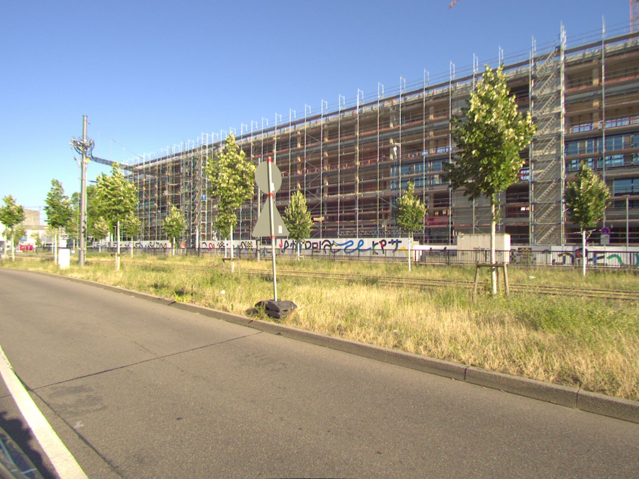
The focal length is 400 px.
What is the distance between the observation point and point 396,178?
49.7 metres

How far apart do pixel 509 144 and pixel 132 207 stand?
66.2 feet

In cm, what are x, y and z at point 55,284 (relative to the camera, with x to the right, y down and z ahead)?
(-991, 166, 1480)

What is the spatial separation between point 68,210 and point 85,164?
16.3ft

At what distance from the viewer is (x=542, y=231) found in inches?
1591

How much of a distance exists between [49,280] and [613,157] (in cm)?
4422

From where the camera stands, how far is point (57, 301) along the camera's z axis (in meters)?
10.0

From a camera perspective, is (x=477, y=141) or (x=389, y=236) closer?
(x=477, y=141)

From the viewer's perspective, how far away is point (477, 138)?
9104mm

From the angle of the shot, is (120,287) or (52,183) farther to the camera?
(52,183)

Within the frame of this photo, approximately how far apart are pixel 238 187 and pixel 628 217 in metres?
35.6

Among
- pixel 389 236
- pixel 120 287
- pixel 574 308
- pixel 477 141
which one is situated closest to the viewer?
pixel 574 308

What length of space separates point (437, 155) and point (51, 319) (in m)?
44.5

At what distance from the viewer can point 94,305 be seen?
372 inches

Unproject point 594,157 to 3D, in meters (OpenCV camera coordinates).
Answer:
(25.83, -7.51, 37.88)

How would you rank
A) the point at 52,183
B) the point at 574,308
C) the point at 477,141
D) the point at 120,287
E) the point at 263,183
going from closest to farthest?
the point at 574,308 → the point at 263,183 → the point at 477,141 → the point at 120,287 → the point at 52,183

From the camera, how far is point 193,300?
363 inches

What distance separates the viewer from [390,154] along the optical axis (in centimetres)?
5144

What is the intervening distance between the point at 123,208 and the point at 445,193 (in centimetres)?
3818

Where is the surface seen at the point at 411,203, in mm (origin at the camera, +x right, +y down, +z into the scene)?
(6204, -2322, 26819)

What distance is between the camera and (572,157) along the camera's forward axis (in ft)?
127

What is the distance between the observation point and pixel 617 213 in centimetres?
3665

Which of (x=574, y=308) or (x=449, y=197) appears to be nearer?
(x=574, y=308)
